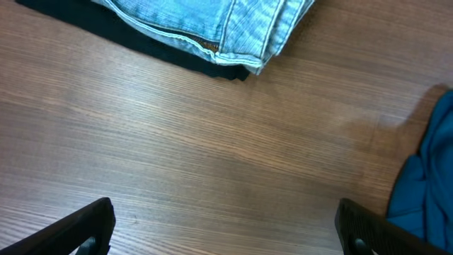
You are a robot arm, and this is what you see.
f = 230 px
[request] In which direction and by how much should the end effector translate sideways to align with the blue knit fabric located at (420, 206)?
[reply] 24.3 centimetres to the right or so.
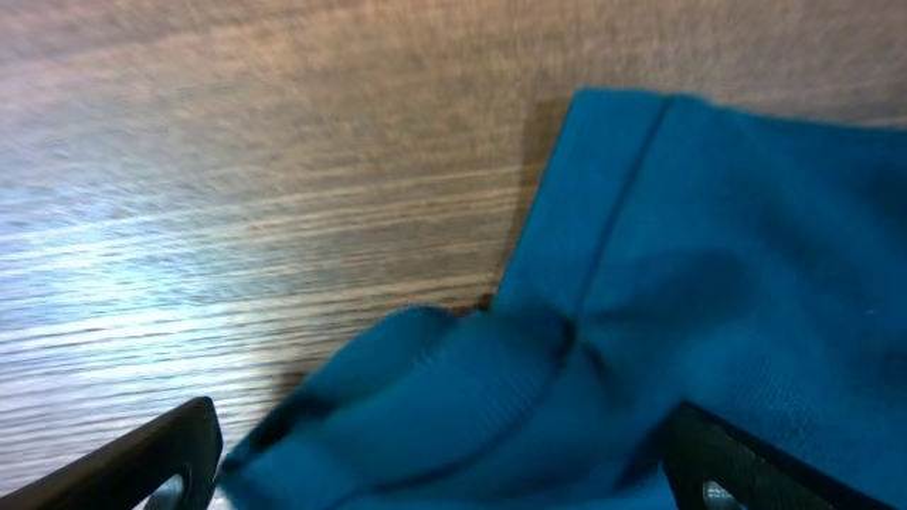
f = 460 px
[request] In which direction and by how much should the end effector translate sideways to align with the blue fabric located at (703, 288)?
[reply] 5.8 centimetres to the right or so.
